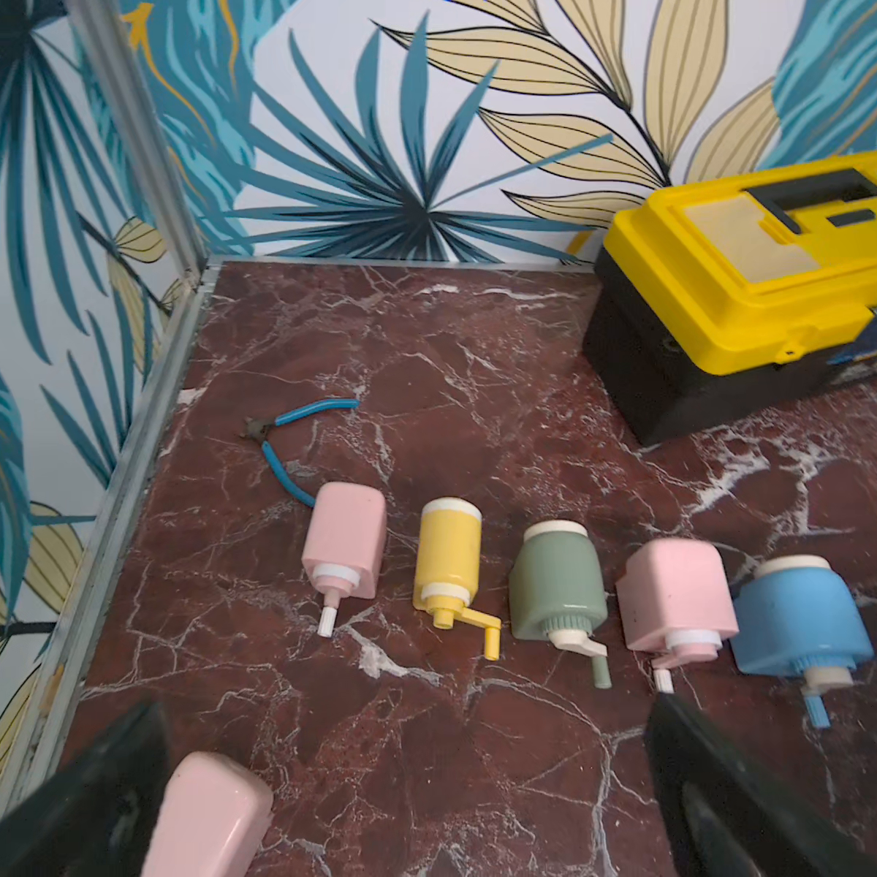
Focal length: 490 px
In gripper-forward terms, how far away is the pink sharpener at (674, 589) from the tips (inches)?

8.1

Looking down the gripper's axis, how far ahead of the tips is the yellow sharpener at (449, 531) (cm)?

23.2

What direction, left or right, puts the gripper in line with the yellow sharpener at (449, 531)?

right

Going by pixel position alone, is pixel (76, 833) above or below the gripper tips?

below

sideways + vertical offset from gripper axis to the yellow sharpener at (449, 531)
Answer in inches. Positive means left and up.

(-1.2, -5.3)

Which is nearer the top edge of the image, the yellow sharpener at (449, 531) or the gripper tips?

the yellow sharpener at (449, 531)

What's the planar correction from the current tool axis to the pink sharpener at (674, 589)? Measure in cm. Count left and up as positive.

(-19.1, -16.4)

